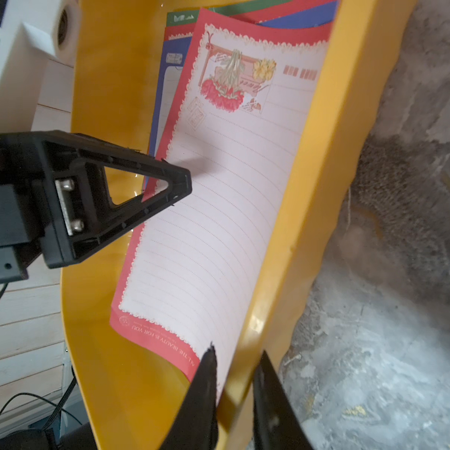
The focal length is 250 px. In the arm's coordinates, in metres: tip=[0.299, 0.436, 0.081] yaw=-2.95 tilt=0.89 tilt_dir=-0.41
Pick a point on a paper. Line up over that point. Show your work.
Paper: pixel (249, 75)
Spot straight below the gripper: (317, 321)
Gap right in the picture ≈ -0.042 m
Gap up in the picture ≈ 0.136 m
Picture right, in the arm's axes = (cos(yaw), sin(yaw)) = (cos(-2.95), sin(-2.95)) = (-0.982, -0.190)
Picture up, in the arm's axes = (-sin(yaw), cos(yaw)) = (0.190, -0.982)
Move = gap right × picture right + gap up × picture up = -0.042 × (-0.982, -0.190) + 0.136 × (0.190, -0.982) = (0.067, -0.126) m
New position = tip + move = (0.299, 0.436) + (0.067, -0.126) = (0.366, 0.310) m
Distance to move = √(0.067² + (-0.126)²) = 0.143 m
Lined up to begin with (within 0.02 m)? 0.143 ≥ 0.02, so no
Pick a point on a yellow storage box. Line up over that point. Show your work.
Yellow storage box: pixel (134, 386)
Spot straight below the gripper: (317, 321)
Gap right in the picture ≈ -0.152 m
Gap up in the picture ≈ -0.086 m
Picture right, in the arm's axes = (cos(yaw), sin(yaw)) = (cos(-2.95), sin(-2.95)) = (-0.982, -0.190)
Picture up, in the arm's axes = (-sin(yaw), cos(yaw)) = (0.190, -0.982)
Move = gap right × picture right + gap up × picture up = -0.152 × (-0.982, -0.190) + (-0.086) × (0.190, -0.982) = (0.133, 0.113) m
New position = tip + move = (0.299, 0.436) + (0.133, 0.113) = (0.432, 0.549) m
Distance to move = √(0.133² + 0.113²) = 0.175 m
Lined up to begin with (within 0.02 m)? 0.175 ≥ 0.02, so no
